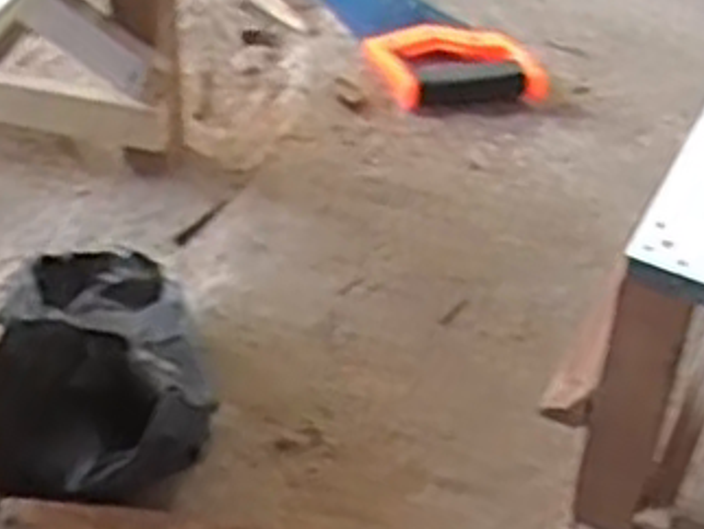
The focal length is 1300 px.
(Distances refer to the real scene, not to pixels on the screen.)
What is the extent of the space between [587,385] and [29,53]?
1.995 ft

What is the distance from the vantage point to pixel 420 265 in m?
0.93

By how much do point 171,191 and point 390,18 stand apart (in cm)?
31.2

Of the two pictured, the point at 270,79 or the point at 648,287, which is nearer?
the point at 648,287

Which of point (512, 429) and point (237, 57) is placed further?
point (237, 57)

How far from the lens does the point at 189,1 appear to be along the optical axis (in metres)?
1.21

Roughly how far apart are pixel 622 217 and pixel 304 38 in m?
0.34

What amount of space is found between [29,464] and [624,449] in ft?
1.12

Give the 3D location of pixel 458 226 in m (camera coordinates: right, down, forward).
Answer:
(0.079, -0.029, 0.972)

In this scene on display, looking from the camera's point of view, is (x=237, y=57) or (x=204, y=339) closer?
(x=204, y=339)

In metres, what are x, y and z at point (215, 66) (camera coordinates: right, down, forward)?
(-0.121, -0.175, 1.144)

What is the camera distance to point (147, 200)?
3.319 ft

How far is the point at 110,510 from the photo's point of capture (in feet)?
2.44

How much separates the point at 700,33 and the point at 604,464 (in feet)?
1.93

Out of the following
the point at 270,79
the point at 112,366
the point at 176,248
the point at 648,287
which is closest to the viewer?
the point at 648,287

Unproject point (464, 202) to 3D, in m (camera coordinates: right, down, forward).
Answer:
(0.086, -0.048, 0.991)

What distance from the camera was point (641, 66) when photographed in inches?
46.00

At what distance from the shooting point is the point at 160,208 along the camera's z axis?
1.01 metres

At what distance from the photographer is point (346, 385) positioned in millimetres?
863

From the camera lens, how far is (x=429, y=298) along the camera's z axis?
3.005ft

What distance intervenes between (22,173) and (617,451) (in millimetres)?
527

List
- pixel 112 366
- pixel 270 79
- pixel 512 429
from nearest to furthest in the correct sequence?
pixel 112 366, pixel 512 429, pixel 270 79

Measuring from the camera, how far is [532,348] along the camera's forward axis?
90.1 centimetres
